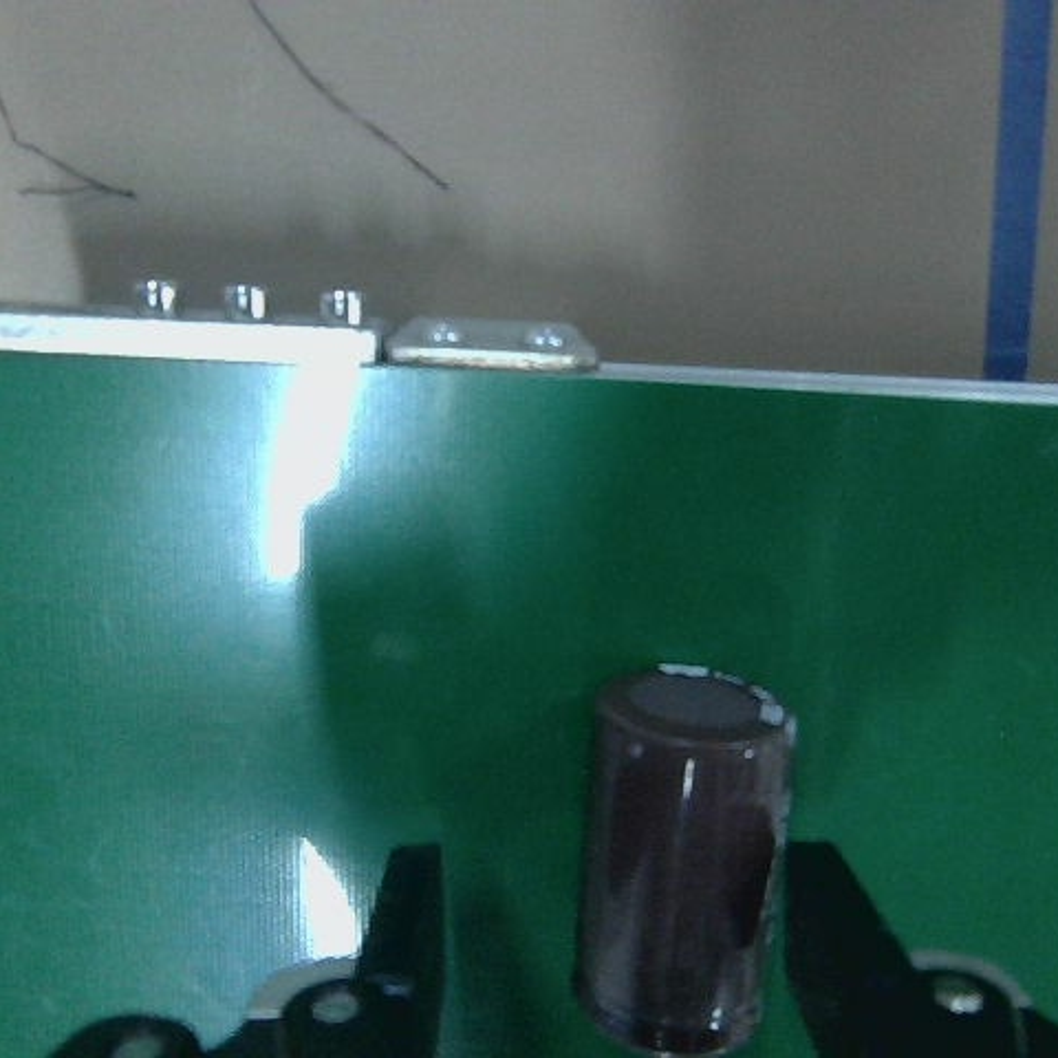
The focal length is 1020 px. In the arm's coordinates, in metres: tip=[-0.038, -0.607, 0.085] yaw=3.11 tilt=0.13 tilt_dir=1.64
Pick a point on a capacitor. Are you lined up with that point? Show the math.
Capacitor: pixel (684, 865)
Going straight down, the gripper lands at: (609, 898)
Error right in the image ~ 0.010 m
Error up in the image ~ 0.014 m
Image right, in the arm's axes = (cos(yaw), sin(yaw)) = (cos(3.11), sin(3.11)) = (-1.000, 0.032)
Image up, in the arm's axes = (-sin(yaw), cos(yaw)) = (-0.032, -1.000)
Move = error right * image right + error up * image up = 0.010 * (-1.000, 0.032) + 0.014 * (-0.032, -1.000) = (-0.010, -0.014) m
New position = tip + move = (-0.038, -0.607) + (-0.010, -0.014) = (-0.048, -0.621) m
Length of the move = sqrt((-0.010)**2 + (-0.014)**2) = 0.017 m
Lined up (within 0.02 m)? 0.017 < 0.02, so yes
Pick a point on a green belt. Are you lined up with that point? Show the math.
Green belt: pixel (106, 620)
Going straight down, the gripper lands at: (609, 898)
Error right in the image ~ -0.079 m
Error up in the image ~ 0.043 m
Image right, in the arm's axes = (cos(yaw), sin(yaw)) = (cos(3.11), sin(3.11)) = (-1.000, 0.032)
Image up, in the arm's axes = (-sin(yaw), cos(yaw)) = (-0.032, -1.000)
Move = error right * image right + error up * image up = -0.079 * (-1.000, 0.032) + 0.043 * (-0.032, -1.000) = (0.078, -0.046) m
New position = tip + move = (-0.038, -0.607) + (0.078, -0.046) = (0.040, -0.653) m
Length of the move = sqrt(0.078**2 + (-0.046)**2) = 0.091 m
Lined up (within 0.02 m)? 0.091 >= 0.02, so no
